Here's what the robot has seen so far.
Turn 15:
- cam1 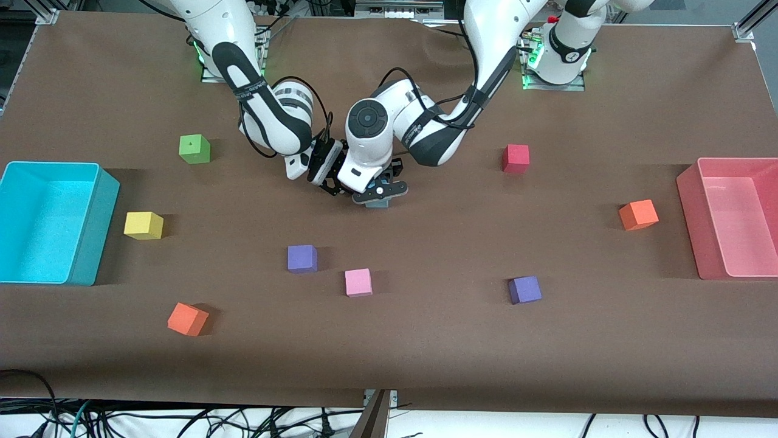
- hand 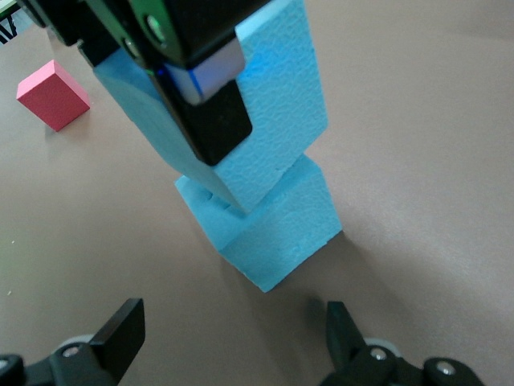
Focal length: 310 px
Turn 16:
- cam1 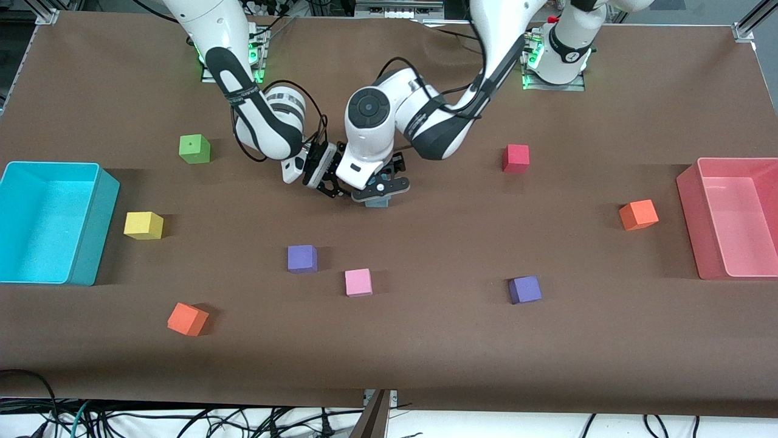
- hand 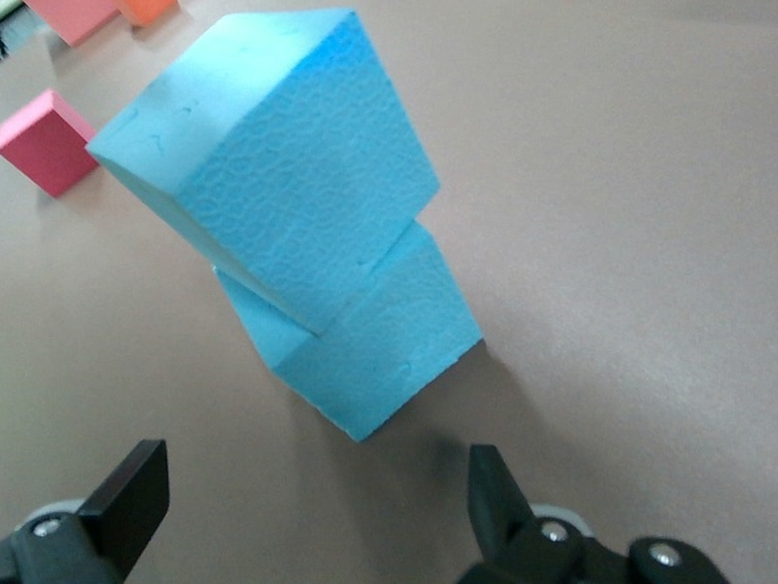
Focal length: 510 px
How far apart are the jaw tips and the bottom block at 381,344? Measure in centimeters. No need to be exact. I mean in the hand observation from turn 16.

4 centimetres

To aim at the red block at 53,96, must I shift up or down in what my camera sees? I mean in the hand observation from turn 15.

up

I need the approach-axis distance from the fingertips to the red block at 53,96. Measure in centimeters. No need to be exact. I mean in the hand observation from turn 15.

25 centimetres

